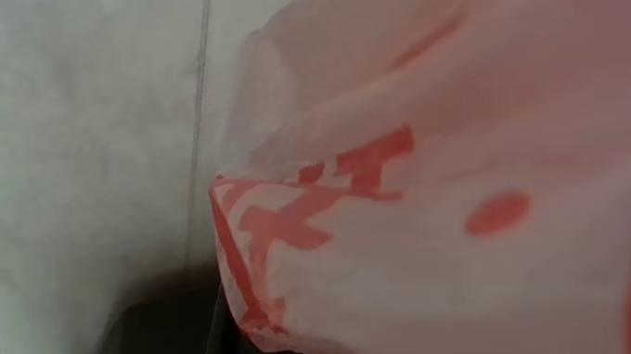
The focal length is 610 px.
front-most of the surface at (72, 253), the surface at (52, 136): the surface at (52, 136)
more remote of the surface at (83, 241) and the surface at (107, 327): the surface at (107, 327)
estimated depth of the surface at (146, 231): 18.9 inches
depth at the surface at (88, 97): 15.6 inches
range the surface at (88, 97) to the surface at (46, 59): 1.4 inches
